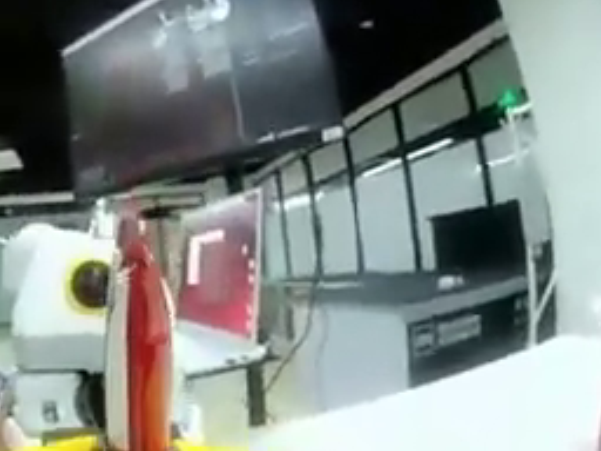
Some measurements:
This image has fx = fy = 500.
Find the distance between the spot at pixel [212, 299] and the camera. [metres]
Approximately 0.86 m.
For the log: distance between the spot at pixel [334, 8] and the spot at pixel [350, 38] in metres?
Approximately 0.45 m.
What's the length of the vector from the spot at pixel [212, 299] to the spot at pixel [191, 226] in metres?
Approximately 0.19 m.
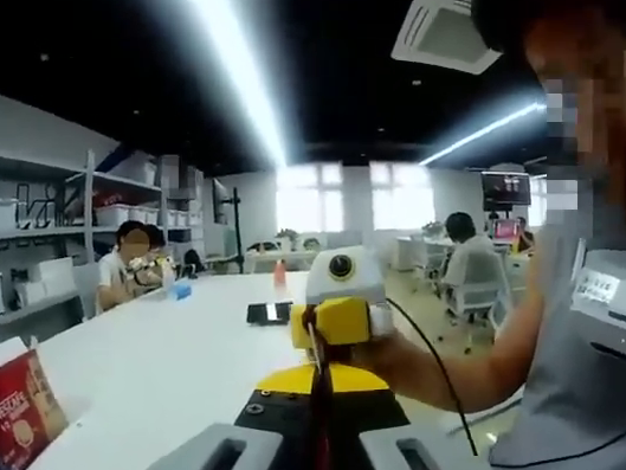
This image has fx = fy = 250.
Find the distance between the spot at pixel [202, 121] and the camera. [metres]
Approximately 2.99 m.
For the log: distance between the spot at pixel [401, 274] and the spot at pixel [202, 121] in metres?
Approximately 4.30 m.
What's the length of the vector from the spot at pixel [307, 251] to the spot at pixel [198, 192] in metres?
Approximately 2.46 m.
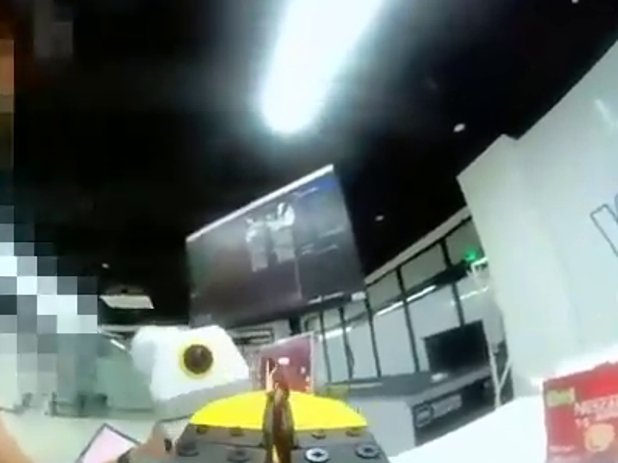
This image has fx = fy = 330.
Find the distance between the spot at pixel [308, 114] and the camera. [metres]
Approximately 2.11 m.
For the log: distance between the spot at pixel [308, 114] and the spot at pixel [164, 90] in metres?
Approximately 0.96 m.
What's the length of the vector from the spot at pixel [129, 394] to the spot at pixel [127, 107] in metres?
Approximately 3.78 m.
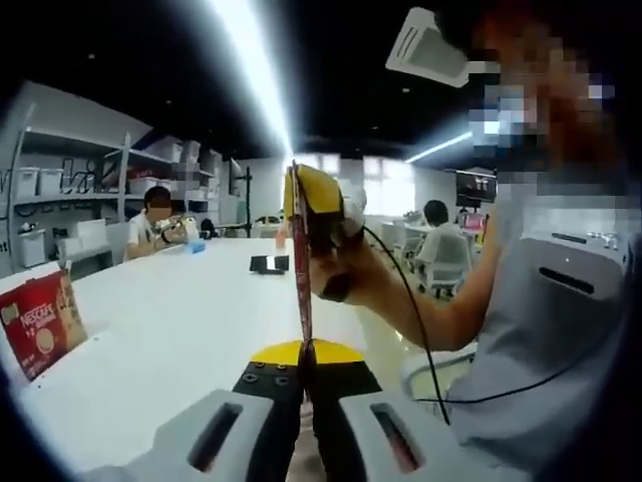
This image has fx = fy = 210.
Find the distance between the spot at pixel [188, 206] and the camera. [metres]
Approximately 3.17 m.
For the log: distance between the spot at pixel [457, 256] and the spot at pixel [157, 230] in metres?
Approximately 2.32 m.
What's the length of the vector from the spot at pixel [188, 206] to the spot at pixel [246, 139] in metres?
Approximately 1.95 m.
